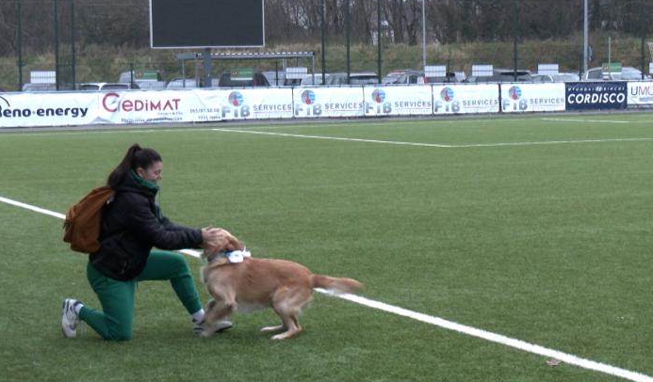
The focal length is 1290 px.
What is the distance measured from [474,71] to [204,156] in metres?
31.0

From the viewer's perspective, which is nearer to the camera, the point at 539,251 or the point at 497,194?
the point at 539,251

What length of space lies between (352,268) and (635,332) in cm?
328

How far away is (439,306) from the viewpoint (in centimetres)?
898

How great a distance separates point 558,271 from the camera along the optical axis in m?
10.4

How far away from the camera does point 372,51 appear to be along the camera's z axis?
61.3 metres

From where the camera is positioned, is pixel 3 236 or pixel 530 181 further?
pixel 530 181

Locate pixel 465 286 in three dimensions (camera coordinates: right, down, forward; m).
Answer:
(1.05, 0.73, 9.76)

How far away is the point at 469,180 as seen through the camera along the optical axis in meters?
18.9

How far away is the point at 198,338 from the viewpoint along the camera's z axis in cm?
807

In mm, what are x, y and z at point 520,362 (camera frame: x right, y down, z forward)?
(1086, 962, 7203)

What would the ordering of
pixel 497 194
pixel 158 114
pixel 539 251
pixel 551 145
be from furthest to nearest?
1. pixel 158 114
2. pixel 551 145
3. pixel 497 194
4. pixel 539 251

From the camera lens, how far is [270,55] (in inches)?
2154

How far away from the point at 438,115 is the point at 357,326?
3347 centimetres

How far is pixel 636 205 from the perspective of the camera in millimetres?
15148

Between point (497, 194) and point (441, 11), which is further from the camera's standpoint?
point (441, 11)

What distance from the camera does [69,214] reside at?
8.06m

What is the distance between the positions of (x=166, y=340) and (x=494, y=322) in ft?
6.93

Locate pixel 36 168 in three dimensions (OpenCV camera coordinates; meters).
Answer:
(-4.98, -0.38, 22.16)

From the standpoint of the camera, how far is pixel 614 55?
61.4 m

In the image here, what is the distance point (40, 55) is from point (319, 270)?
4768 cm

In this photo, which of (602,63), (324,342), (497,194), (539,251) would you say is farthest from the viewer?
(602,63)

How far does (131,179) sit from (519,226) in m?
6.35
